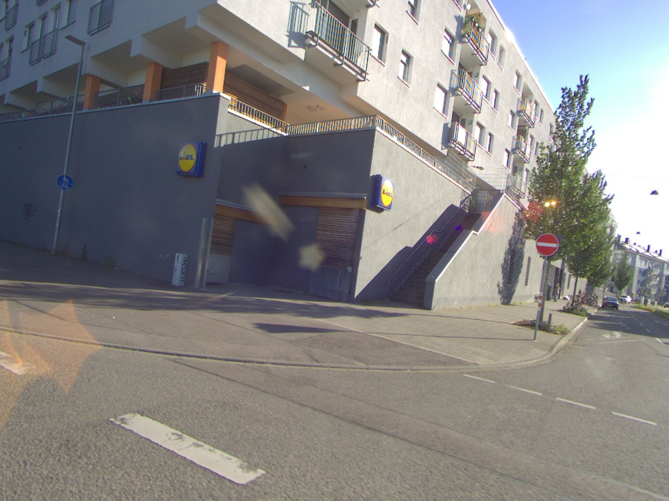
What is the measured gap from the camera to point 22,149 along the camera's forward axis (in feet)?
66.3

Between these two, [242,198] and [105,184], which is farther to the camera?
[105,184]

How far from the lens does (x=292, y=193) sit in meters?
15.5

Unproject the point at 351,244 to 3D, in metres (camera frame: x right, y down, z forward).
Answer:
(0.55, -0.20, 13.43)

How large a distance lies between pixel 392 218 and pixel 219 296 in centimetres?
662

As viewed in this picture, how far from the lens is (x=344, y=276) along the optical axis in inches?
531

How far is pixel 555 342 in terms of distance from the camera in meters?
11.1

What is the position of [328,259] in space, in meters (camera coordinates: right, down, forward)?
(-0.18, 0.31, 14.03)

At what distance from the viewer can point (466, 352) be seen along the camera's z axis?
27.9 ft

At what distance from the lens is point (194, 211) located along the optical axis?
1271cm

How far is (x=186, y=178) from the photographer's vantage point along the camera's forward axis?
13.0 meters

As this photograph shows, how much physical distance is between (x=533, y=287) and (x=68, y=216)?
29618 mm

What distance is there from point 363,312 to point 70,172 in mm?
13406

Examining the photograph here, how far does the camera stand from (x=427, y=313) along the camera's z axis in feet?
43.2

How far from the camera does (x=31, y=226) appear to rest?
1908 centimetres

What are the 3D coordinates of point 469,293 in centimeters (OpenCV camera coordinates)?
(583, 178, 1738)

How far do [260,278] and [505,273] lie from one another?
1434cm

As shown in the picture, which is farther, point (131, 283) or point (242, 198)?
point (242, 198)

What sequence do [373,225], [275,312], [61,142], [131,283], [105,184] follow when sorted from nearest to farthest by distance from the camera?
[275,312] < [131,283] < [373,225] < [105,184] < [61,142]

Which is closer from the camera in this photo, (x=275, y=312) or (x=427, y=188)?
(x=275, y=312)

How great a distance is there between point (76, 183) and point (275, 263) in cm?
854

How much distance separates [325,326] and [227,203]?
270 inches

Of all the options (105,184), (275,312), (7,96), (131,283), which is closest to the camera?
(275,312)
